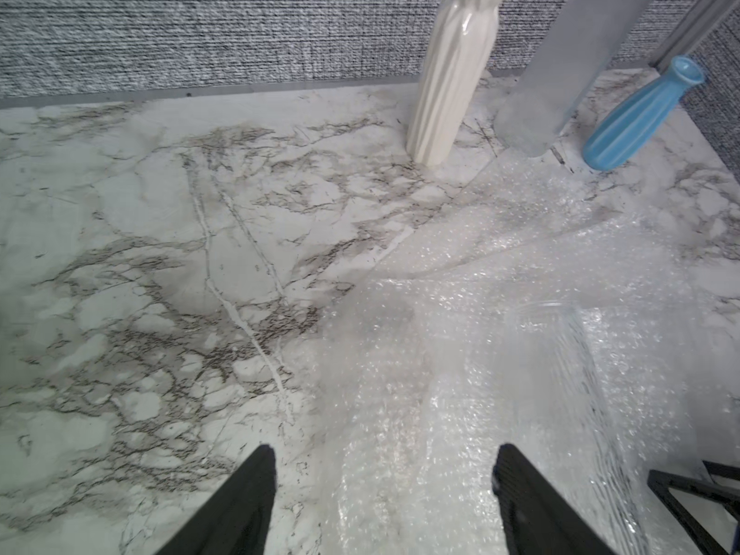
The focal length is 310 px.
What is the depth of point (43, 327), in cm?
26.8
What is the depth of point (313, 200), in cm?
35.1
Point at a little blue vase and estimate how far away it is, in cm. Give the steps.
Location: (622, 133)
Endpoints: (627, 98), (656, 128)
Apparent size = sqrt((656 - 627)^2 + (128 - 98)^2) = 42 px
Actual size: about 4.8 cm
Distance from the camera = focal length * actual size / apparent size = 310 * 4.8 / 42 = 35.4 cm
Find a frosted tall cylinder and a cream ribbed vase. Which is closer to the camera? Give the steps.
Frosted tall cylinder: at (585, 37), depth: about 32.2 cm
Cream ribbed vase: at (461, 41), depth: about 26.9 cm
Comparison: 26.9 < 32.2
Answer: cream ribbed vase
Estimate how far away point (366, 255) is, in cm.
33.6
